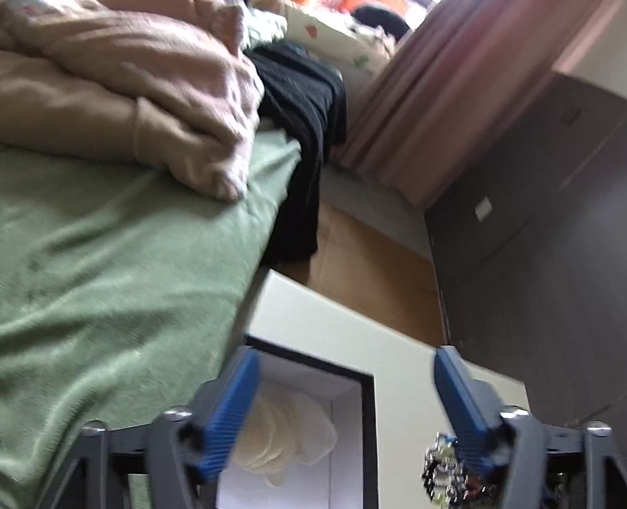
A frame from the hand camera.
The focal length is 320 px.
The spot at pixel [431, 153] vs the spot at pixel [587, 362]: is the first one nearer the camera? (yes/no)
no
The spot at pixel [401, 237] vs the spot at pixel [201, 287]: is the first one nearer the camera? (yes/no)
no
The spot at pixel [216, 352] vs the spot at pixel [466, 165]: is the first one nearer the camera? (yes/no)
yes
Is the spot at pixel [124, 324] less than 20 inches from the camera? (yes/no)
yes
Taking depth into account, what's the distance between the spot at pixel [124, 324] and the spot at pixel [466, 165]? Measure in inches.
66.5 inches or so.
